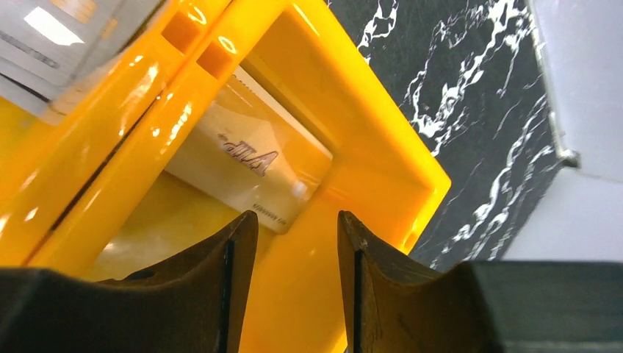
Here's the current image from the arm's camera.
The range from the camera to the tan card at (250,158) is 16 cm.
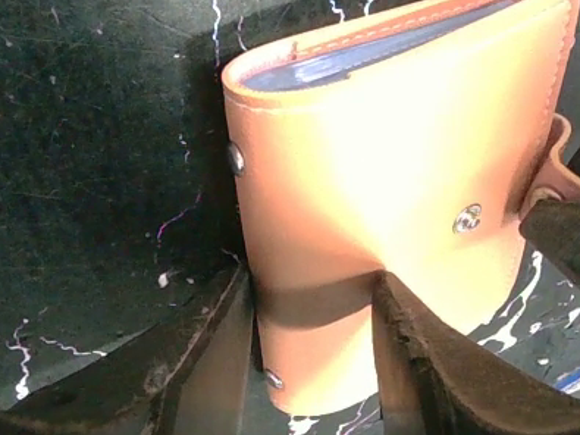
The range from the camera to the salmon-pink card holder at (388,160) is 12 cm.
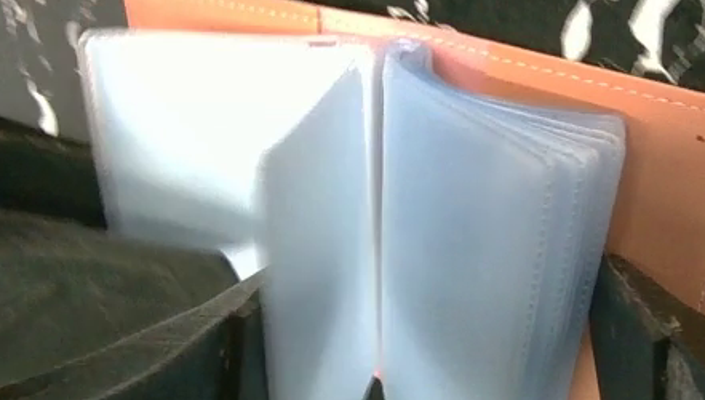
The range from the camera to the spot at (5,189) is 17 cm.
